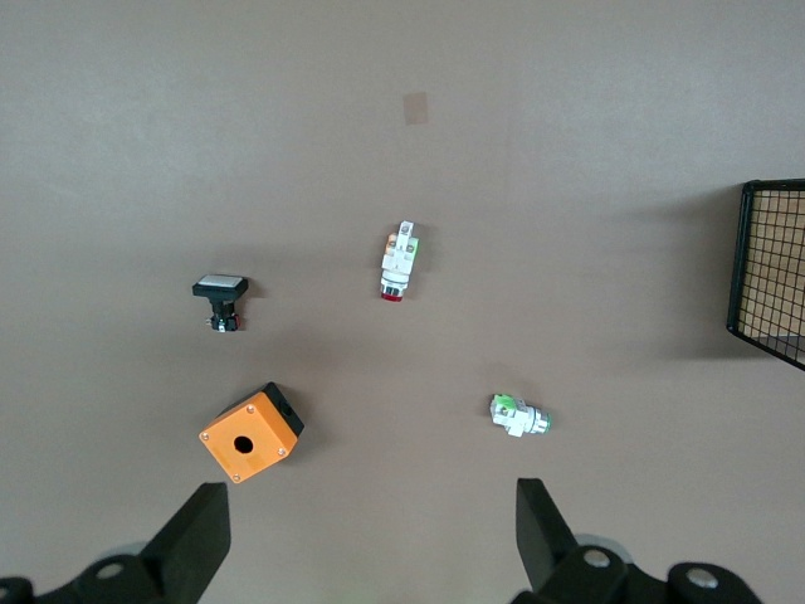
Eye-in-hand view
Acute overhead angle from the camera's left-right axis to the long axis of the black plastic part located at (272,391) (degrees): 56
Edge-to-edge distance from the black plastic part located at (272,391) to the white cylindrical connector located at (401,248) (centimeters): 17.3
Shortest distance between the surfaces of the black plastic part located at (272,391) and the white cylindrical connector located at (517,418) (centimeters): 22.1
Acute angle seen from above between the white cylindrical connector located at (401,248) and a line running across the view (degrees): 77
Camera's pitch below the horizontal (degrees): 75
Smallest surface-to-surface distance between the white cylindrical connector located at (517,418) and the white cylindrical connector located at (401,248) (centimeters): 15.3
